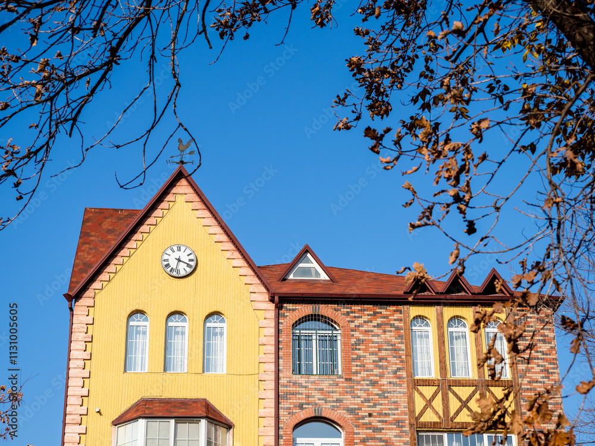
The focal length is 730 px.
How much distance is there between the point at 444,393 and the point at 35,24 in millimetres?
16661

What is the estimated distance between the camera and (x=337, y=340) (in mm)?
21219

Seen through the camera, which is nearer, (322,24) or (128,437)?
(322,24)

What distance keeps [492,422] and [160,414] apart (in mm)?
13830

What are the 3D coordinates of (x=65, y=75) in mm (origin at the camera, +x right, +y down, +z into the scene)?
(-2303, -1465, 7242)

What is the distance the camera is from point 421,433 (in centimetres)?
2028

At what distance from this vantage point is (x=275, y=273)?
23609mm

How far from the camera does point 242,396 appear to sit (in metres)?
20.2

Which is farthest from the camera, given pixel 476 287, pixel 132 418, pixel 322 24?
pixel 476 287

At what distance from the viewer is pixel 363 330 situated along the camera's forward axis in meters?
21.3

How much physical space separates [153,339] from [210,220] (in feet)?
13.1

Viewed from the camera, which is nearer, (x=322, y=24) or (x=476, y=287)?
(x=322, y=24)

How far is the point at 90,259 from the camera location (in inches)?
875

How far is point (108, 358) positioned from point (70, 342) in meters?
1.15

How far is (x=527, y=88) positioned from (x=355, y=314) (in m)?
14.4

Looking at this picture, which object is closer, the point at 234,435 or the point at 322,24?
the point at 322,24

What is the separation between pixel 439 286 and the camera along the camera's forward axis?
22.3 meters

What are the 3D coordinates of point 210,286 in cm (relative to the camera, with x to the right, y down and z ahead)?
(-253, 186, 2125)

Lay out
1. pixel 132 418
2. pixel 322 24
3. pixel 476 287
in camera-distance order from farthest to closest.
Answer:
1. pixel 476 287
2. pixel 132 418
3. pixel 322 24

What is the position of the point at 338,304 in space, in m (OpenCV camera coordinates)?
(1.22, 2.41, 21.52)

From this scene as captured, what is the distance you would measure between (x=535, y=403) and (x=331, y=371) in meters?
14.2

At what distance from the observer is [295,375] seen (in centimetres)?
2061

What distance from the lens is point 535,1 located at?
7.66 metres
